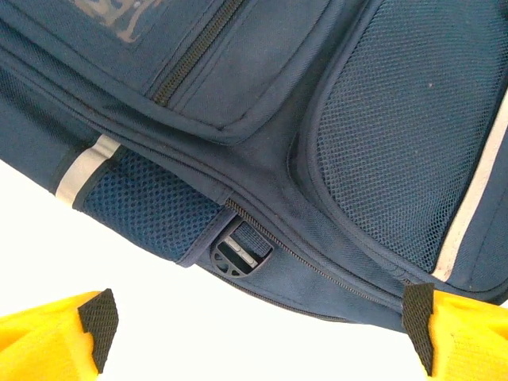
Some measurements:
TCP correction for the zipper at (x=219, y=19) ... 1.5 centimetres to the left, 7.9 centimetres up.
forward distance from fingertips along the gripper's pointing direction to the zipper at (x=219, y=19) ... 6.6 centimetres.
